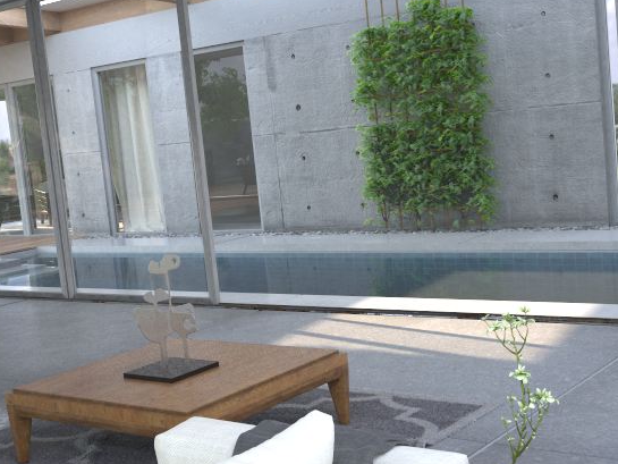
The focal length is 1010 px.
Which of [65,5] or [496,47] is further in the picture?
[496,47]

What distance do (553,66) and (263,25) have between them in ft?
12.6

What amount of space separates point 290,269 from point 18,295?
8.77ft

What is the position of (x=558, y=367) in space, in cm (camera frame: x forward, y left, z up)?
(521, -127, -69)

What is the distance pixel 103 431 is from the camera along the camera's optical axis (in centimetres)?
477

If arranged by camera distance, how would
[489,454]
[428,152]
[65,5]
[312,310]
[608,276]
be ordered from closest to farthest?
1. [489,454]
2. [312,310]
3. [608,276]
4. [65,5]
5. [428,152]

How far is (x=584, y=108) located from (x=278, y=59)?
3.95m

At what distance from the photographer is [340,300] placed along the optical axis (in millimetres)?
7733

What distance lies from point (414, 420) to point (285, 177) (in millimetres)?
8372

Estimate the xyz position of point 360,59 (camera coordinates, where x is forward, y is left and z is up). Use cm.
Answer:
(1156, -58, 197)

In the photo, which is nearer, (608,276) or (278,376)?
(278,376)

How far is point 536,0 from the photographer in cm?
1042

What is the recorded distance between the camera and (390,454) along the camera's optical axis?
2.55 meters

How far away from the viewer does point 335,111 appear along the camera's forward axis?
39.7ft

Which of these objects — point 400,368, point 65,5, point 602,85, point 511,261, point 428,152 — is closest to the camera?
point 400,368

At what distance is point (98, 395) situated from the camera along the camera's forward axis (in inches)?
161

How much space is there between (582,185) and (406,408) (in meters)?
6.33

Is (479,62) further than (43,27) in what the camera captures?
Yes

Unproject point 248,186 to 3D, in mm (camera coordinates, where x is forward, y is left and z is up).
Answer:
(13174, 792, 595)

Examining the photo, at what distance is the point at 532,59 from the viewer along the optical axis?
1054 cm

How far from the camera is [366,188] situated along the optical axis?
11720mm

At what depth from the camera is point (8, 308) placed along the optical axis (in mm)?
8948

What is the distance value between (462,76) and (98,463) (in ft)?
24.3
